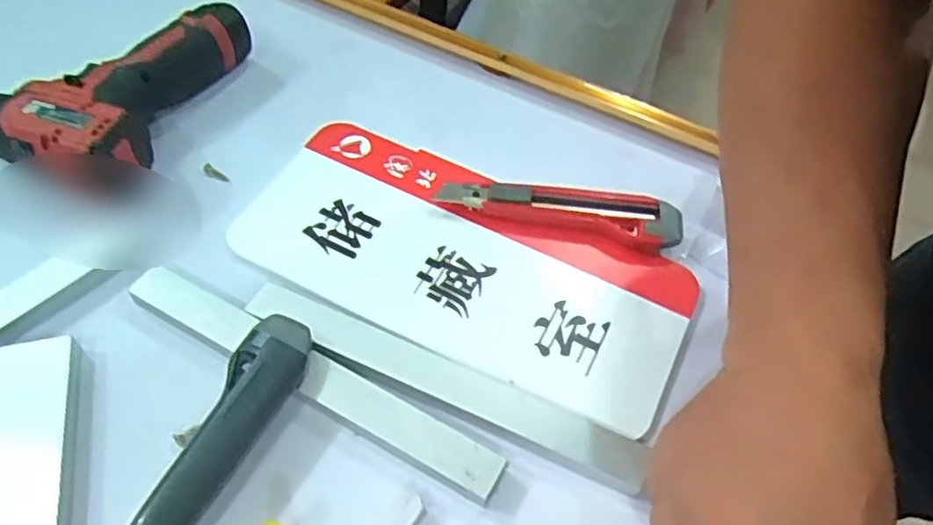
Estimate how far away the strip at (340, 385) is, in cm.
38.4
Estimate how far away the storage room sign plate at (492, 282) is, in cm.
43.6
